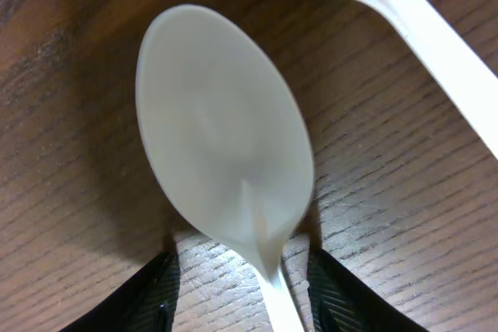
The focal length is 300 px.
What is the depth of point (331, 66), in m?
0.07
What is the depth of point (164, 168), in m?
0.08
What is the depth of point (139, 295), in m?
0.07
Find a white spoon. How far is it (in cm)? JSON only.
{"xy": [223, 130], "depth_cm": 7.9}
